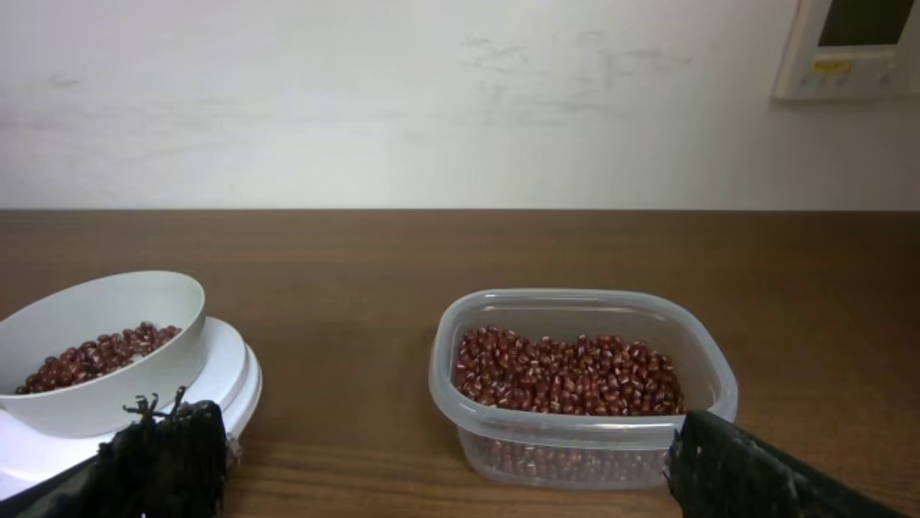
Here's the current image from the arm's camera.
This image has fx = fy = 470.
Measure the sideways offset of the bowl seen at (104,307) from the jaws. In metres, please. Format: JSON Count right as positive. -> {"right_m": -0.248}
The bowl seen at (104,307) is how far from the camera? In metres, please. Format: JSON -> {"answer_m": 0.324}
